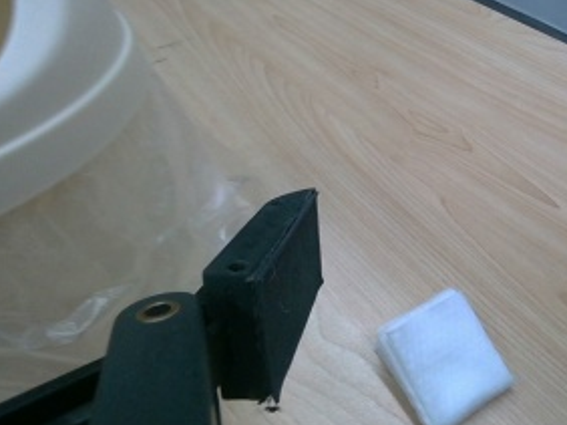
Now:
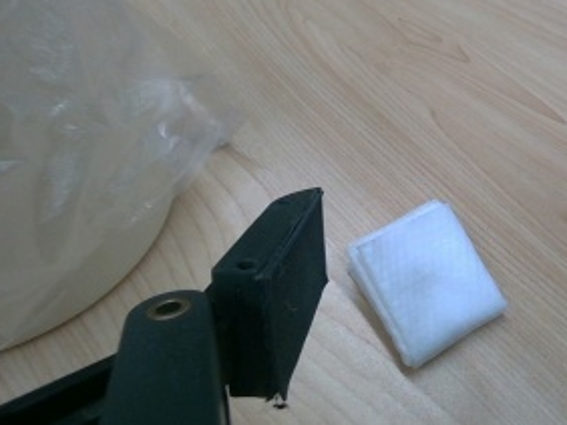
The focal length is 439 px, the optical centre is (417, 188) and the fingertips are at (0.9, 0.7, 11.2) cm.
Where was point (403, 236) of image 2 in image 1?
[424, 322]
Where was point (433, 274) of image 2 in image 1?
[450, 355]
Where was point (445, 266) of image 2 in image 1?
[460, 347]
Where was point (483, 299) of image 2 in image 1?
[493, 375]
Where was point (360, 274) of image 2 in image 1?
[389, 356]
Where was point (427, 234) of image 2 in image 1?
[444, 319]
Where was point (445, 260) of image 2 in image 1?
[460, 342]
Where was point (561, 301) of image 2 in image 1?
[560, 373]
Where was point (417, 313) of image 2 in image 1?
[438, 389]
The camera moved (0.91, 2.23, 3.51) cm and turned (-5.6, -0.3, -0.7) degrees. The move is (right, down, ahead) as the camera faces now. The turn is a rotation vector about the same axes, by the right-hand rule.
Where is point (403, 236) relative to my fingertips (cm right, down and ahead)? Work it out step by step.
Same point in image 1: (424, 322)
Lens distortion: small
Without the rotation = (424, 322) rotated by (5.6, 0.3, 0.7) degrees = (425, 276)
Parallax in y = 276 - 236 = 40 px
Pixels from centre = 276 - 188 = 88 px
Depth = (focal length × move down - pixels from centre × move ahead) / parallax = (439 × 2.23 - 88 × 3.51) / 40 = (978.97 - 308.88) / 40 = 670.09 / 40 = 16.8 cm
Right of the camera = (x - centre x) × depth / focal length = (403 - 417) × 16.8 / 439 = -0.5 cm
Down from the camera = (y - centre y) × depth / focal length = (236 - 188) × 16.8 / 439 = 1.8 cm
From the fingertips = (right, down, depth) - fingertips = (-0.5, 1.8, 16.8) - (0.9, 0.7, 11.2) = (-1.4, 1.1, 5.6) cm
Would the fingertips close on that exact spot? no
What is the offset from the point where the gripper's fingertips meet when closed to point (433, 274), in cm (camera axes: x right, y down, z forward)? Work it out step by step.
Same point in image 1: (450, 355)
Lens distortion: small
Without the rotation = (450, 355) rotated by (5.6, 0.3, 0.7) degrees = (450, 308)
Parallax in y = 308 - 274 = 34 px
Pixels from centre = 308 - 188 = 120 px
Depth = (focal length × move down - pixels from centre × move ahead) / parallax = (439 × 2.23 - 120 × 3.51) / 34 = (978.97 - 421.2) / 34 = 557.77 / 34 = 16.4 cm
Right of the camera = (x - centre x) × depth / focal length = (433 - 417) × 16.4 / 439 = 0.6 cm
Down from the camera = (y - centre y) × depth / focal length = (274 - 188) × 16.4 / 439 = 3.2 cm
From the fingertips = (right, down, depth) - fingertips = (0.6, 3.2, 16.4) - (0.9, 0.7, 11.2) = (-0.3, 2.5, 5.2) cm
Would the fingertips close on that exact spot? no
